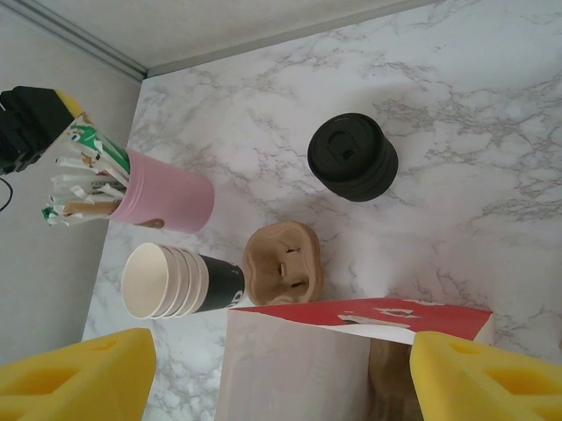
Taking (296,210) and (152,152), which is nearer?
(296,210)

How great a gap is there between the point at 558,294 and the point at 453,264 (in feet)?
0.292

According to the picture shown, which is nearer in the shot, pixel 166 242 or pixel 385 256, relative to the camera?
pixel 385 256

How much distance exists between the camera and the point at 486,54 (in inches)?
15.07

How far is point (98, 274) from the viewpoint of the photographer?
0.757 metres

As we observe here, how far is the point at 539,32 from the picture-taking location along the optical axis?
0.357m

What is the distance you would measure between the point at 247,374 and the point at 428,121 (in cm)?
35.0

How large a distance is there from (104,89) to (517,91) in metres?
0.802

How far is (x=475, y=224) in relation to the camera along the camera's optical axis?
0.356 m

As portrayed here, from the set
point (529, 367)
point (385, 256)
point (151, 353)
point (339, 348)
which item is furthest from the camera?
point (385, 256)

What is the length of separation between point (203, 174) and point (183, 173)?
65 millimetres

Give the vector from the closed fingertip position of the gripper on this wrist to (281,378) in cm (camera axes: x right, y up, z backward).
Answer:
(0.0, -6.9, -12.5)

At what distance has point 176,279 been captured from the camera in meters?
0.387

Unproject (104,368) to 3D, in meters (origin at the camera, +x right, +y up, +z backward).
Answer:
(-0.036, -0.031, -0.069)

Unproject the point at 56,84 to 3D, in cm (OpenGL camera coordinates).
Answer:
(-46.8, 26.9, -71.4)

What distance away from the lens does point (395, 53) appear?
1.466 feet

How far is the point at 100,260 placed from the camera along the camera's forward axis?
82.3cm

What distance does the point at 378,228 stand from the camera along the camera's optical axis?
415 mm

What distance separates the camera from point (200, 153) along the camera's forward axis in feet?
2.087

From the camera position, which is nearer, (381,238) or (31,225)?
(381,238)

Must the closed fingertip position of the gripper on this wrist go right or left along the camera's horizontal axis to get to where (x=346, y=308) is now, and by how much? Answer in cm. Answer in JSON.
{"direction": "right", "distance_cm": 4.4}

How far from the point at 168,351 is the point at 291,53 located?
53.4cm

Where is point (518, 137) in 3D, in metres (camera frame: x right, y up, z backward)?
(0.242, 0.078, -0.349)

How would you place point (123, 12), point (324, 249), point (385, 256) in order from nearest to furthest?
point (385, 256)
point (324, 249)
point (123, 12)

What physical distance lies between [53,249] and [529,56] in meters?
0.877

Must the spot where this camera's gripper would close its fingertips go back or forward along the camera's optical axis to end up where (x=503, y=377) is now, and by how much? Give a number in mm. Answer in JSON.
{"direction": "back", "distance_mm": 23}

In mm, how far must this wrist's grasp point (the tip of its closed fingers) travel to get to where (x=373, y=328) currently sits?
70
